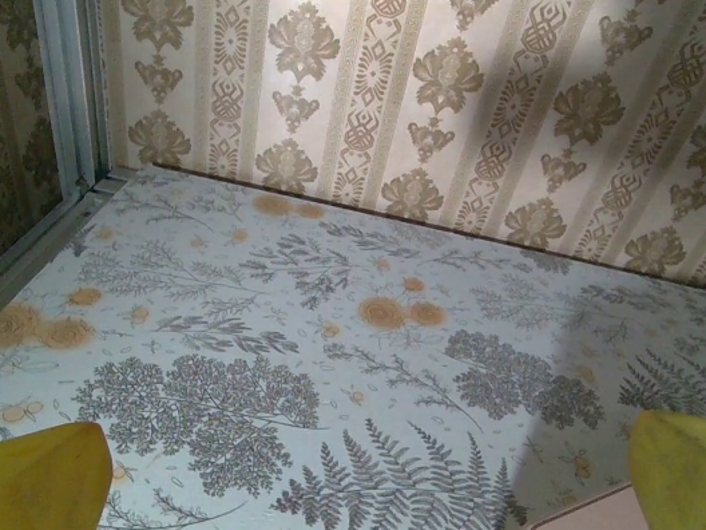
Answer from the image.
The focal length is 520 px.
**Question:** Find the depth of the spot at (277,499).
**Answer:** Roughly 306 mm.

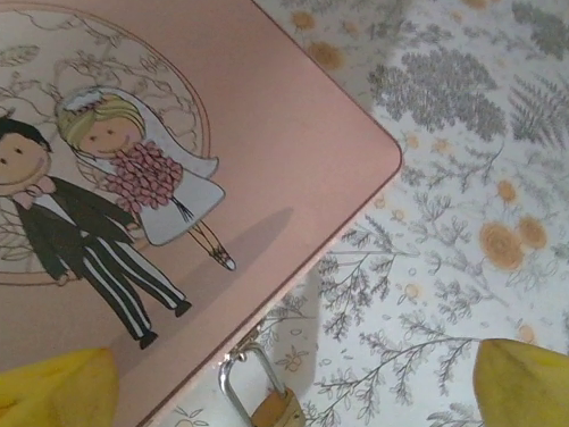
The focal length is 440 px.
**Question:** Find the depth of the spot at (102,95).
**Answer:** Roughly 173 mm.

